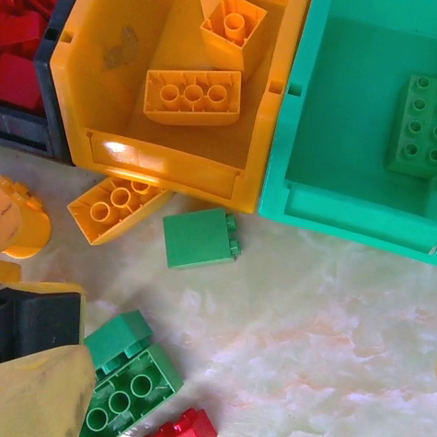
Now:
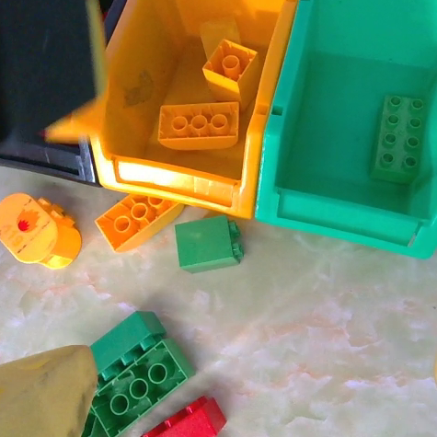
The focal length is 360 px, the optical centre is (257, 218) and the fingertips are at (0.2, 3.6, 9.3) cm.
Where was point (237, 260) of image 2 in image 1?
[234, 258]
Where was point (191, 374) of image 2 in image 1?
[179, 386]
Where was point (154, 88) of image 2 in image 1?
[139, 48]
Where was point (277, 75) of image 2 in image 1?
[295, 45]
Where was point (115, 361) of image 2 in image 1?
[97, 369]
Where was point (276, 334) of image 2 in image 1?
[274, 341]
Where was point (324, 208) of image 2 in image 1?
[340, 207]
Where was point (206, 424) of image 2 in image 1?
out of view
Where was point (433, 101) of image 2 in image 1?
out of view
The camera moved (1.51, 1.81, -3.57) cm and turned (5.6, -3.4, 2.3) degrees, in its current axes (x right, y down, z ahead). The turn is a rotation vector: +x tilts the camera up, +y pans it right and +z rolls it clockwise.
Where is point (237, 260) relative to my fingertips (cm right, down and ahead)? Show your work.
In image 1: (234, 258)
Lens distortion: small
With the camera's turn undone = (234, 258) rotated by (-5.6, 3.4, -2.3) degrees = (258, 294)
Parallax in y = 294 - 260 = 34 px
Pixels from centre = 294 - 218 = 76 px
Depth = (focal length · move down - pixels from centre · move ahead) / parallax = (360 · 1.81 - 76 · (-3.57)) / 34 = (651.6 - (-271.32)) / 34 = 922.92 / 34 = 27.1 cm
Right of the camera = (x - centre x) · depth / focal length = (237 - 257) · 27.1 / 360 = -1.5 cm
Down from the camera = (y - centre y) · depth / focal length = (260 - 218) · 27.1 / 360 = 3.2 cm
Offset = (right, down, depth) - fingertips = (-1.5, 3.2, 27.1) - (0.2, 3.6, 9.3) = (-1.7, -0.4, 17.8) cm
Between the fingers? no
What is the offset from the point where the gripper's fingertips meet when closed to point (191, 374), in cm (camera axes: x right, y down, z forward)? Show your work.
In image 1: (179, 386)
Lens distortion: small
With the camera's turn undone = (179, 386) rotated by (-5.6, 3.4, -2.3) degrees = (205, 432)
Parallax in y = 432 - 374 = 58 px
Pixels from centre = 432 - 218 = 214 px
Depth = (focal length · move down - pixels from centre · move ahead) / parallax = (360 · 1.81 - 214 · (-3.57)) / 58 = (651.6 - (-763.98)) / 58 = 1415.58 / 58 = 24.4 cm
Right of the camera = (x - centre x) · depth / focal length = (191 - 257) · 24.4 / 360 = -4.5 cm
Down from the camera = (y - centre y) · depth / focal length = (374 - 218) · 24.4 / 360 = 10.6 cm
Offset = (right, down, depth) - fingertips = (-4.5, 10.6, 24.4) - (0.2, 3.6, 9.3) = (-4.7, 7.0, 15.1) cm
Between the fingers? no
